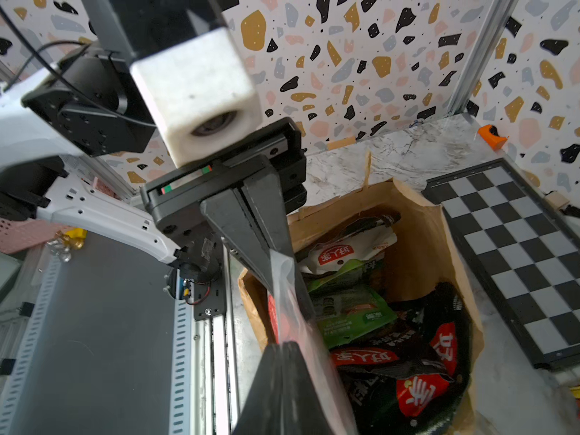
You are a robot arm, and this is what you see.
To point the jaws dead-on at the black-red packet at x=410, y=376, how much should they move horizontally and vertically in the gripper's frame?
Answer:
right by 12.1 centimeters / down by 14.4 centimeters
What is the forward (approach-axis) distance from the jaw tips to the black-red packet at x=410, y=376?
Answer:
8.3 centimeters
